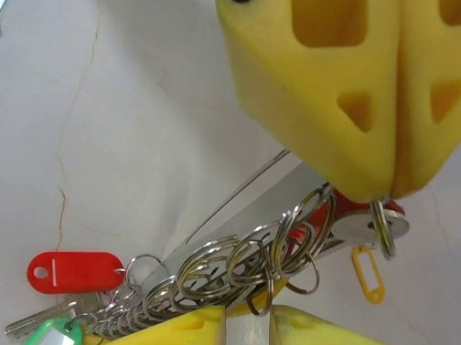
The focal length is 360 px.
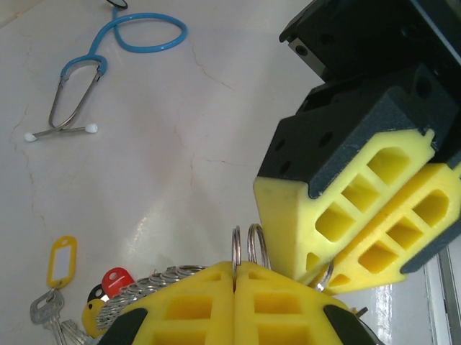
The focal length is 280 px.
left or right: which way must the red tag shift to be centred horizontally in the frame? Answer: right
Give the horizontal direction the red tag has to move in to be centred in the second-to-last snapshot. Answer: right
